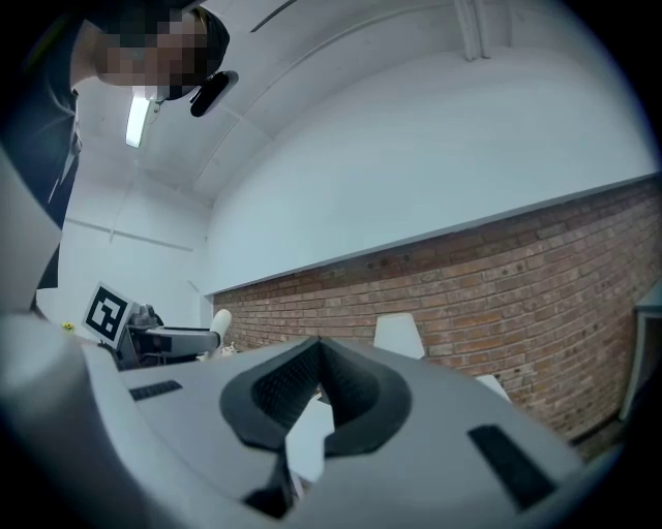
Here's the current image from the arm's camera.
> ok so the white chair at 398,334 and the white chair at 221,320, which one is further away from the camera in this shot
white chair at 398,334
